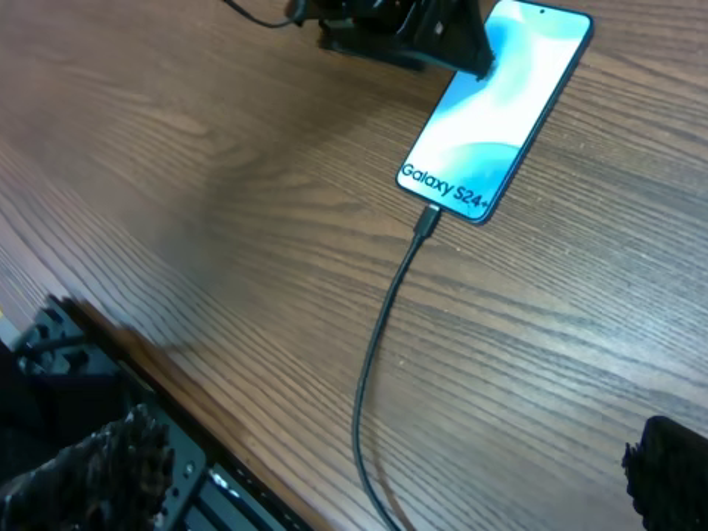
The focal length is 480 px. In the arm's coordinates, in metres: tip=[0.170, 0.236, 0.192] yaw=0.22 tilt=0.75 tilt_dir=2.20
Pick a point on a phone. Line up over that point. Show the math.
Phone: at (487, 120)
Where the gripper would land: (531, 402)
Offset right in the image ≈ -0.018 m
Offset up in the image ≈ 0.183 m
Image right, in the arm's axes = (cos(yaw), sin(yaw)) = (cos(0.22), sin(0.22)) = (0.976, 0.218)
Image up, in the arm's axes = (-sin(yaw), cos(yaw)) = (-0.218, 0.976)
Move = offset right × image right + offset up × image up = -0.018 × (0.976, 0.218) + 0.183 × (-0.218, 0.976) = (-0.057, 0.175) m
New position = tip + move = (0.170, 0.236) + (-0.057, 0.175) = (0.113, 0.411) m
Distance to move = √((-0.057)² + 0.175²) = 0.184 m
Lined up already (within 0.02 m)? 0.184 ≥ 0.02, so no
